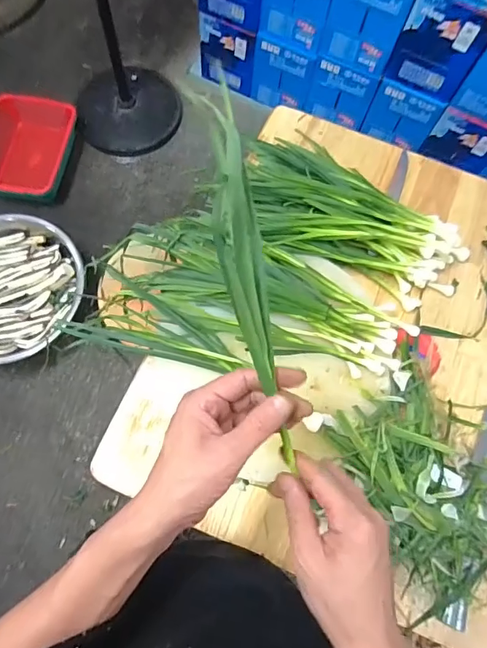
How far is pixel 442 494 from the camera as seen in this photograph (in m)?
0.636

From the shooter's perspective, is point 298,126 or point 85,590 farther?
point 298,126

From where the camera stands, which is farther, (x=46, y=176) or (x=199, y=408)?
(x=46, y=176)

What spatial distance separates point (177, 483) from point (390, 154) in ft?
2.557

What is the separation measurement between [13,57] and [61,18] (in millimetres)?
508

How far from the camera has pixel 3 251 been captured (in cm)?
144.0

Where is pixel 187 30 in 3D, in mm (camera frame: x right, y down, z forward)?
(-246, -1297, 1914)

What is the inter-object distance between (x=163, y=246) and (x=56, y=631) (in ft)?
1.781

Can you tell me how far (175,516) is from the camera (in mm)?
312

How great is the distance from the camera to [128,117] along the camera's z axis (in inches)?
65.63

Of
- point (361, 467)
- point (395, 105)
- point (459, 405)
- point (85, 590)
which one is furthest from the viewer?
point (395, 105)

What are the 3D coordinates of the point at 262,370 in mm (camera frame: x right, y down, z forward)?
(14, 35, 339)

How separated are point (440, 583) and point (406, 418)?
225mm

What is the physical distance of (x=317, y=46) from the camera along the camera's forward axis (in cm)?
142.8

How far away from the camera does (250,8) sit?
1411 millimetres

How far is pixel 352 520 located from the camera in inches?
13.15

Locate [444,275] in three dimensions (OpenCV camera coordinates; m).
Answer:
(0.363, -0.087, 0.804)

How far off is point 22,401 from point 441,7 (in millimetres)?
1659

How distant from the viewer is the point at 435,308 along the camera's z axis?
0.779 meters

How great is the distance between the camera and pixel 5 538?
1.309 meters

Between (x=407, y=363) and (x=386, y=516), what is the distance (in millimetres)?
229

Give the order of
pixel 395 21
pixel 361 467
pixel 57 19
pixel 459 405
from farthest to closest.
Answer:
pixel 57 19 → pixel 395 21 → pixel 459 405 → pixel 361 467

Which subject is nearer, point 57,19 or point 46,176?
point 46,176
